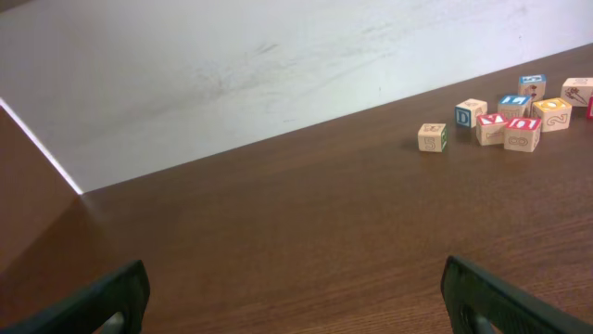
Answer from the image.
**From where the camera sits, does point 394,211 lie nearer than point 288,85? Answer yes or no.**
yes

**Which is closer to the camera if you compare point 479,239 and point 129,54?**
point 479,239

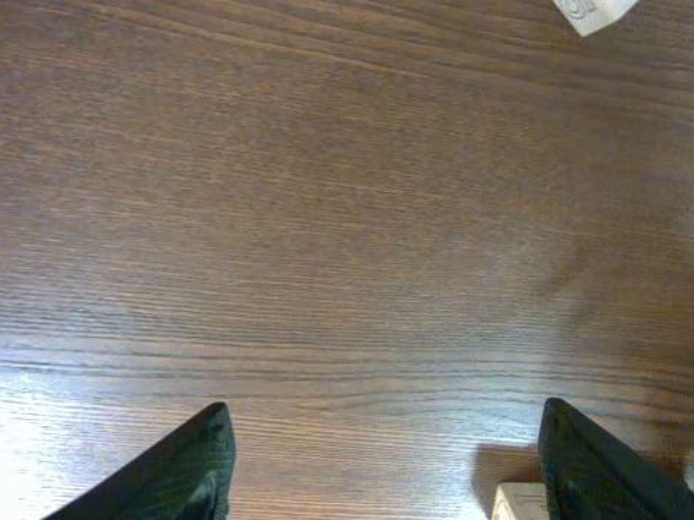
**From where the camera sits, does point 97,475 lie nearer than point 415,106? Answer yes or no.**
no

